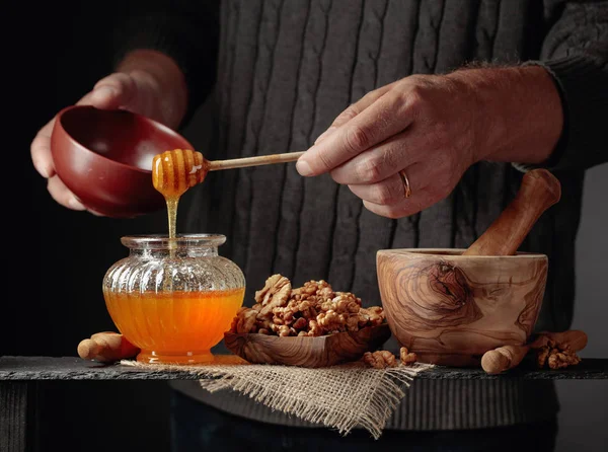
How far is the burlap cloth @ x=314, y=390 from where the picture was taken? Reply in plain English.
The burlap cloth @ x=314, y=390 sits about 0.891 metres away.
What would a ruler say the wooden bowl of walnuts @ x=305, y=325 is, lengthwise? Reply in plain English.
Roughly 0.123 metres.
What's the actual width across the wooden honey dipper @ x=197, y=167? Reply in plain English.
About 0.024 metres, judging by the image.
